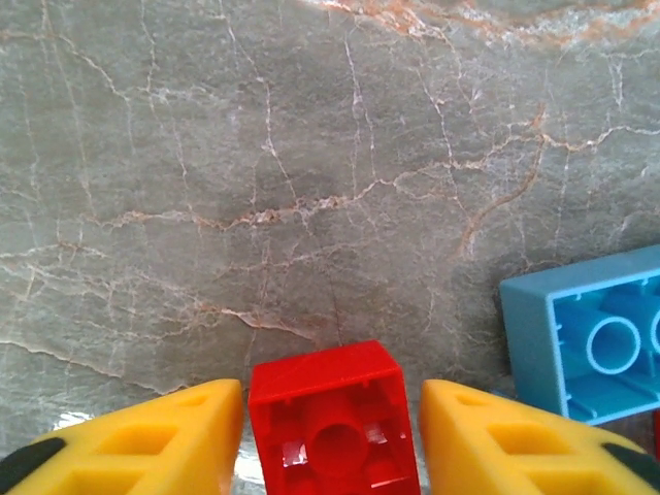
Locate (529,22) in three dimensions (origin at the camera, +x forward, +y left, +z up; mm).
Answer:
(104, -53, 59)

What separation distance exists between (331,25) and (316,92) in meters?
0.02

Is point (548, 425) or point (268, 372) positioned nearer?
point (548, 425)

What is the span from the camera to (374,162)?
10.2 centimetres

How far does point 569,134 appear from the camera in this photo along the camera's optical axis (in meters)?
0.11

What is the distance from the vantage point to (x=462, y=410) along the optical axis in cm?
7.4

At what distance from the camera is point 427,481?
0.11 m

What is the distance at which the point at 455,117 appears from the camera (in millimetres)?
104

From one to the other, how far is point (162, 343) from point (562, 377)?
9.2cm

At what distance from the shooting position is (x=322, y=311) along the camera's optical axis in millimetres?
104

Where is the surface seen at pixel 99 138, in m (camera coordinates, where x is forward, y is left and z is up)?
(0.094, 0.053, 0.026)

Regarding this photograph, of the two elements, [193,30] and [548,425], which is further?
[193,30]

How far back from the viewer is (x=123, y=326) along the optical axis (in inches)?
3.86

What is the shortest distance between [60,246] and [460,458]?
0.10m

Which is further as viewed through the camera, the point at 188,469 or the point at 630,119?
the point at 630,119

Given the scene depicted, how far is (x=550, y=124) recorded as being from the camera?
0.351 ft

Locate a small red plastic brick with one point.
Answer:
(332, 434)

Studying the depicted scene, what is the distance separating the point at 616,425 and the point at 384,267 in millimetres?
84
